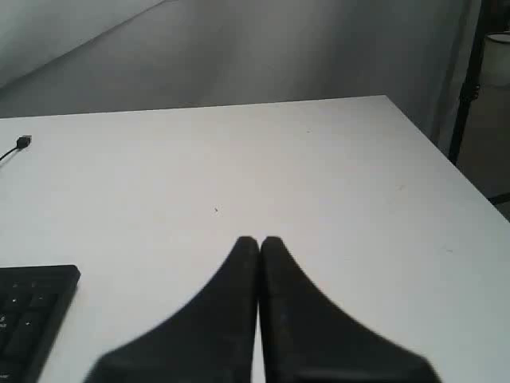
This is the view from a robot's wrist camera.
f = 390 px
Query: I'm aiming for the keyboard @ (36, 294): left or right from here?
1) left
2) right
Result: 1
Query: Am I supposed to move up or down in my camera frame to point at the keyboard @ (36, 294)?
1) down
2) up
Result: 1
Query: Measured only along the gripper's pointing direction, how far away from the fingertips is the keyboard @ (36, 294)?
1) 20 millimetres
2) 81 millimetres
3) 162 millimetres
4) 40 millimetres
Result: 3
